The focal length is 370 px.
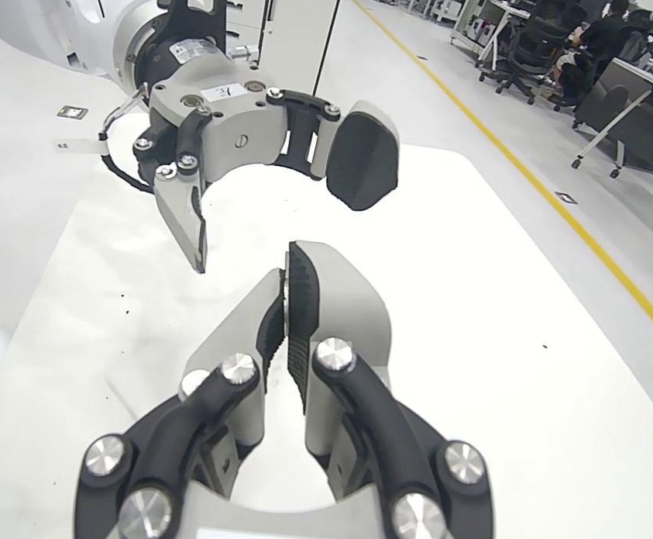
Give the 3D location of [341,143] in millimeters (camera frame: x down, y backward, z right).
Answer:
(-73, -213, 9)

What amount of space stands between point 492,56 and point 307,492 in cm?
592.2

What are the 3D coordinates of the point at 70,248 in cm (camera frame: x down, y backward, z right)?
(-2.3, -33.4, -25.7)

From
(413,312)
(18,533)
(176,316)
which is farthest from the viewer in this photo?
(413,312)

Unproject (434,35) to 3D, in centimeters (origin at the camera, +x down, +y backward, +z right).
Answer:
(-361.3, -573.7, 167.6)

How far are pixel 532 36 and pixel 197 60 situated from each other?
5.404m

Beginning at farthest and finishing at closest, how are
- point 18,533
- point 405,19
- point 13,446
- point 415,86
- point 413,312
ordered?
point 405,19 > point 415,86 > point 413,312 > point 13,446 > point 18,533

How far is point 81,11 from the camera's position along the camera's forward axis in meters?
0.216

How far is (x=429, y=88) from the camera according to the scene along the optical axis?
3.844m

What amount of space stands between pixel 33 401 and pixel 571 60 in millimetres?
6235

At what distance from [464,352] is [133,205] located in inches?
15.39

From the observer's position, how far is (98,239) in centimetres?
35.3

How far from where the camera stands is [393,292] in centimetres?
40.5

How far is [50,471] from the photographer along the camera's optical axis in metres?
0.204

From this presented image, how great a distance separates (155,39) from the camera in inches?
7.96

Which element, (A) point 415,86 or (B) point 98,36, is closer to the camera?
(B) point 98,36

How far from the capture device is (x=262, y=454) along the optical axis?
9.89 inches

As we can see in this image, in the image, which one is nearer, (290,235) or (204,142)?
(204,142)

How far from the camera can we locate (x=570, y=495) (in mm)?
296

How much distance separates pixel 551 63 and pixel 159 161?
572.7 centimetres

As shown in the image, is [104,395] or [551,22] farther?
[551,22]

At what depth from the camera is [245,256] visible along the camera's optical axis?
39.2cm

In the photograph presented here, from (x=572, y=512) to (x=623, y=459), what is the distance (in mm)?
87
